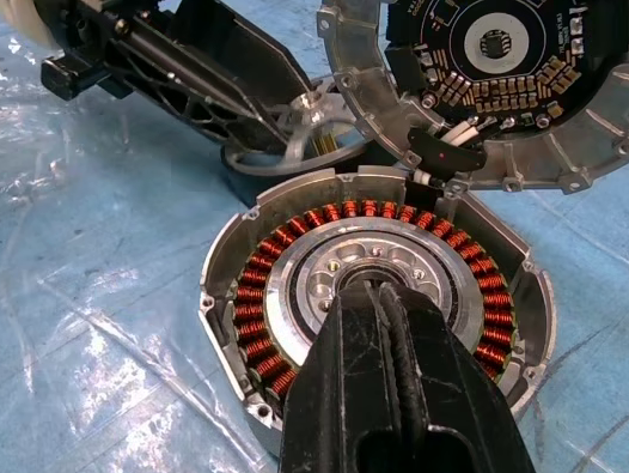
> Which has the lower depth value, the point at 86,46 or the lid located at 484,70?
The lid located at 484,70
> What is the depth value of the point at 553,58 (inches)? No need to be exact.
Roughly 4 inches
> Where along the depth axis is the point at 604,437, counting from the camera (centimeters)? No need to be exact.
Roughly 13 centimeters
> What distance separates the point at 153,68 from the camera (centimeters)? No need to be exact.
Roughly 17 centimeters
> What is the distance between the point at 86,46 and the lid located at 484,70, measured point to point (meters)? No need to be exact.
Roughly 0.14 meters
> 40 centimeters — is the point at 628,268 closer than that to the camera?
Yes
